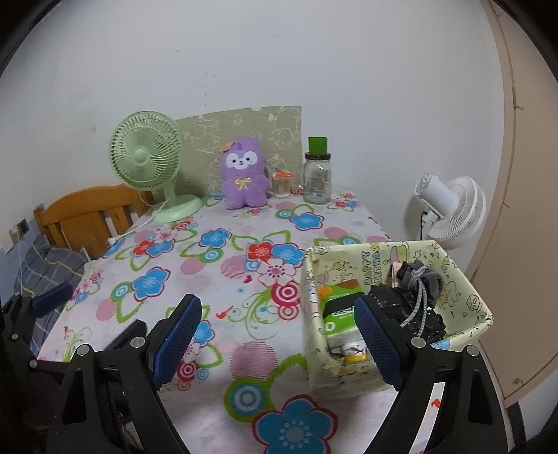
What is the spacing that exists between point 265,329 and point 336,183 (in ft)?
1.923

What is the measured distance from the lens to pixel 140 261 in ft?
1.348

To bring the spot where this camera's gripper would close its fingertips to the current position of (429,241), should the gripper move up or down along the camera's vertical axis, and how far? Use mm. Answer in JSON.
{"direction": "up", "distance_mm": 34}

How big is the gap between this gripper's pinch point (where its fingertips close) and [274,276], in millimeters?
231

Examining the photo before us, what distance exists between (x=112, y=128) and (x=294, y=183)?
28.75 inches

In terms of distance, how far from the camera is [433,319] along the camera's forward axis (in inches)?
6.92

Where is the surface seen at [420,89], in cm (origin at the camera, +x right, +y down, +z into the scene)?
(52.1, -54.5, 50.4)

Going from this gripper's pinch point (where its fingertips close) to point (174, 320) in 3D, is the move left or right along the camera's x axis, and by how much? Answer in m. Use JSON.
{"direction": "left", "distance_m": 0.047}

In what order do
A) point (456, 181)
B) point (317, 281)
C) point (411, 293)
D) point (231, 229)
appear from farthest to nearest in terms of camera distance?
point (456, 181) → point (231, 229) → point (317, 281) → point (411, 293)

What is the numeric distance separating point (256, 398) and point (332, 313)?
0.128 m

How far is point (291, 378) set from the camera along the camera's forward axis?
207mm

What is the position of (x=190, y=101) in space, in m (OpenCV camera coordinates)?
(-0.279, -0.444, 0.545)

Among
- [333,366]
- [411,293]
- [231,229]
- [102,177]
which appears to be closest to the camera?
[333,366]

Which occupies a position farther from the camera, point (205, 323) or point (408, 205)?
point (408, 205)

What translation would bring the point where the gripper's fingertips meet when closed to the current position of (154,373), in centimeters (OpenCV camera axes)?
(-4.5, 1.1, -7.3)

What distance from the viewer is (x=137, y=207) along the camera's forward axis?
0.683m

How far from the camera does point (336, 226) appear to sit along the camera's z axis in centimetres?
48.7

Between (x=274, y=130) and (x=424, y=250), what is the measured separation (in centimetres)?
55.8

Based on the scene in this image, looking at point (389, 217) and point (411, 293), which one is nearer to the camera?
point (411, 293)

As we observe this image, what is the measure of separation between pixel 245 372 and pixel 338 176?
25.97 inches

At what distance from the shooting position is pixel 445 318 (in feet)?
0.655

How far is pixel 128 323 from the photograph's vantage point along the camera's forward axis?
268 millimetres

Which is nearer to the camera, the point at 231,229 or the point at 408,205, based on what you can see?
the point at 231,229

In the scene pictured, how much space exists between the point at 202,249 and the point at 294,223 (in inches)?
8.60

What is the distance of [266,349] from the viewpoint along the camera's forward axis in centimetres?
24.4

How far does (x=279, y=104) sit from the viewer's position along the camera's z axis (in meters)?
0.572

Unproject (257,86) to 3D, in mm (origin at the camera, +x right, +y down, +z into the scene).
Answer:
(-61, -471, 537)
